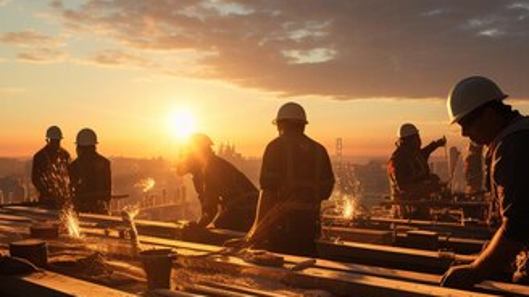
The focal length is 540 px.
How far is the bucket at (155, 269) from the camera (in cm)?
328.9
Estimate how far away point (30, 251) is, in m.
3.572
